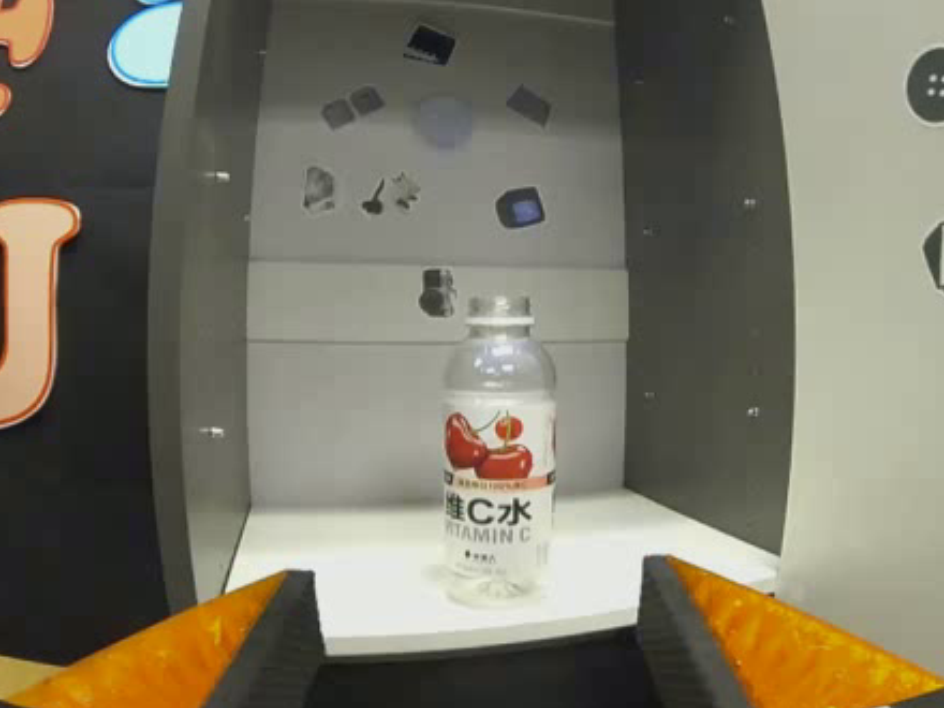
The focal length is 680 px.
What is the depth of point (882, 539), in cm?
28.5
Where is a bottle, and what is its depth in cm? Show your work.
Position in the image: (496, 376)
Opposite edges: (445, 450), (554, 450)
Size in the image = 554 - 445 = 109 px
True size: about 6.0 cm
Depth = focal length * true size / size in the image = 680 * 6.0 / 109 = 37.4 cm
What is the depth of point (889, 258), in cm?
31.0
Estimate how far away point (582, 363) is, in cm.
64.6
